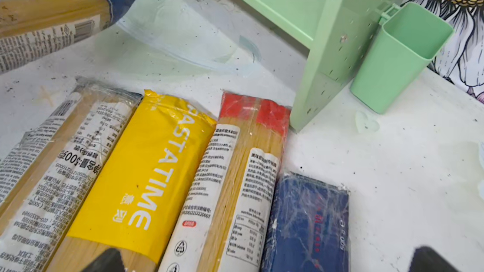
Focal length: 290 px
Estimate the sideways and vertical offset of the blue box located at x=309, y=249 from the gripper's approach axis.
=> 36 millimetres right; 117 millimetres down
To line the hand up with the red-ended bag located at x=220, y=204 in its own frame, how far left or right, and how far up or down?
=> 37 millimetres left; 102 millimetres down
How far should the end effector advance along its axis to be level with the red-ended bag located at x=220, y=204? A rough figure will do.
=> 122 millimetres
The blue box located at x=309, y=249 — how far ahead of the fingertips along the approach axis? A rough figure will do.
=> 93 millimetres
